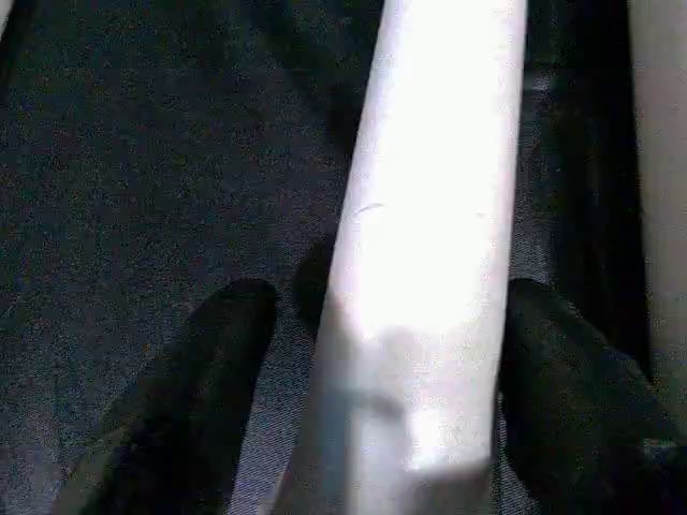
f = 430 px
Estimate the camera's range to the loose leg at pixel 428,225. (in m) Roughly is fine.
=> 0.08
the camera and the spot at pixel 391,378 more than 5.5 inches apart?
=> no
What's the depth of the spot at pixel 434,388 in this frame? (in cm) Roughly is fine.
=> 7
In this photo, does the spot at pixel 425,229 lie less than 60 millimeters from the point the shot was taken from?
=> no
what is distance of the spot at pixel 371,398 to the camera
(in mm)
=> 74
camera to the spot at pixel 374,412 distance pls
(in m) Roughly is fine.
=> 0.07
